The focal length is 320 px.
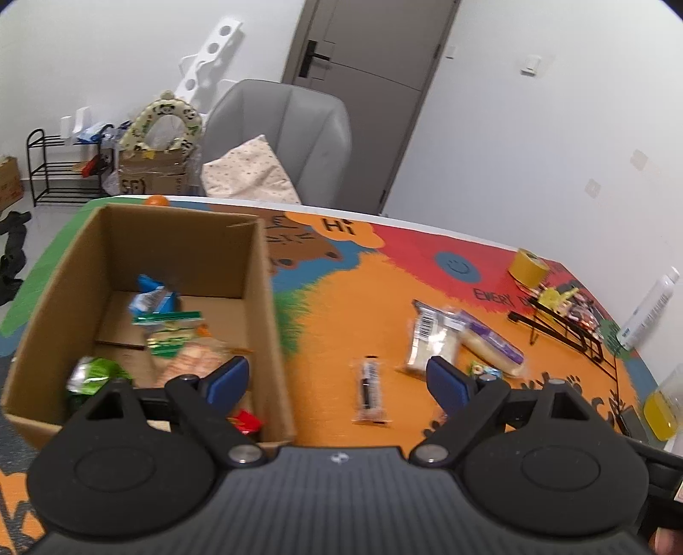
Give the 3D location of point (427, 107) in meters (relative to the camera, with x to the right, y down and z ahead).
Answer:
(0.549, -1.098, 1.688)

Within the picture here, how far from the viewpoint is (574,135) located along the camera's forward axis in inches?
30.28

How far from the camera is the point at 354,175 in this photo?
201.4 cm

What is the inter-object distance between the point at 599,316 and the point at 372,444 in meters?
0.73

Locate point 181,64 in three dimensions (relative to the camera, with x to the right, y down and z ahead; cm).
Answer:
(-82.7, -116.4, 122.5)

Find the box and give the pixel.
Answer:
[265, 273]

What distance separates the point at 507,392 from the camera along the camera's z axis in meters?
0.08

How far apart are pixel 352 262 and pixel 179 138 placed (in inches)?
56.24

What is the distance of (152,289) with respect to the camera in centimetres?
25.9

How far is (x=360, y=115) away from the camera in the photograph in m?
1.75

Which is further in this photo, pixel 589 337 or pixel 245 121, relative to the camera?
pixel 245 121

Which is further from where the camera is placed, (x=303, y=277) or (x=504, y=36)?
(x=504, y=36)

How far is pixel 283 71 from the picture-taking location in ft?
4.87

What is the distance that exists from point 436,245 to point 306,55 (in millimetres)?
1532

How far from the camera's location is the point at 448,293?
45.7 centimetres

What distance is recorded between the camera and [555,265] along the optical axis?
75.5 centimetres

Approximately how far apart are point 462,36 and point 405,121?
2.282 feet

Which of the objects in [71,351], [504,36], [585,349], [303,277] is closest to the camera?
[71,351]
